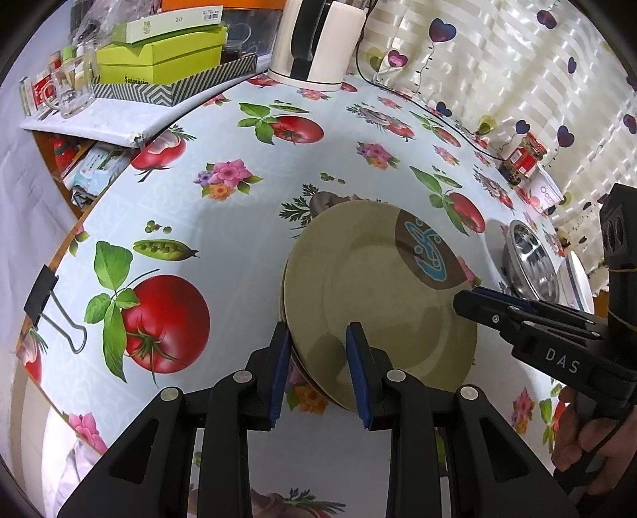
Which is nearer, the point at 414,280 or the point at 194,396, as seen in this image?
the point at 194,396

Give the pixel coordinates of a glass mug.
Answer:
(72, 92)

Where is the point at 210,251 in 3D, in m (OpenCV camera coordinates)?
(-0.077, -0.012, 0.165)

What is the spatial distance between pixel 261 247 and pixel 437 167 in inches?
11.28

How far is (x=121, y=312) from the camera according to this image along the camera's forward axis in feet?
0.419

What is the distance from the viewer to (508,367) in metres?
0.181

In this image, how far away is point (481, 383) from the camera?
166 millimetres

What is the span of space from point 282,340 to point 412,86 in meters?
0.633

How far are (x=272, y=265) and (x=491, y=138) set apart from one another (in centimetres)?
67.3

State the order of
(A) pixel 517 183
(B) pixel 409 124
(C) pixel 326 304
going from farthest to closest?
(A) pixel 517 183 > (B) pixel 409 124 > (C) pixel 326 304

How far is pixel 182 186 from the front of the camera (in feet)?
0.609

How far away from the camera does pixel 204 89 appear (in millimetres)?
279

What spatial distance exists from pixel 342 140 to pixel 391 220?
0.162 meters

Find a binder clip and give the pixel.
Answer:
[44,295]

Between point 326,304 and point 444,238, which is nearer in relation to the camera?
point 326,304

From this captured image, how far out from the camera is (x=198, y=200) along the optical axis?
7.21 inches

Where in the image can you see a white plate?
(577, 287)

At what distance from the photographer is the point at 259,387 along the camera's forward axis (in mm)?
73

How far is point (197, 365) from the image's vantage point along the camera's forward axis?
129 mm

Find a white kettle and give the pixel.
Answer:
[315,40]

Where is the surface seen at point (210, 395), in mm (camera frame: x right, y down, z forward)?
(-34, 40, 65)
